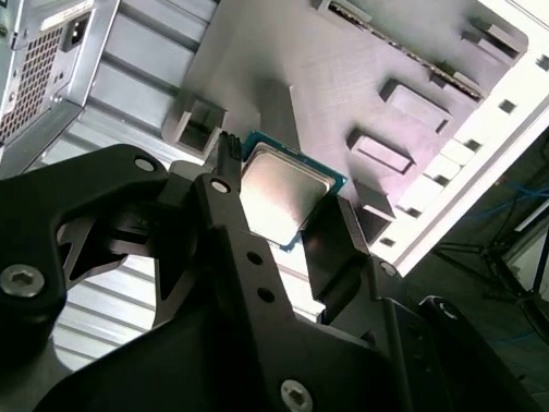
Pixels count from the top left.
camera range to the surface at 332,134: 368 mm
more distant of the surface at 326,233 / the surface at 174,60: The surface at 174,60
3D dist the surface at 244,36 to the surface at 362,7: 87 mm
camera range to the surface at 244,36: 323 mm
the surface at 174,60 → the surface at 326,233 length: 242 mm
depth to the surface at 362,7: 316 mm
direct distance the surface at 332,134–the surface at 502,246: 1255 mm
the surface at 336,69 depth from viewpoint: 339 mm
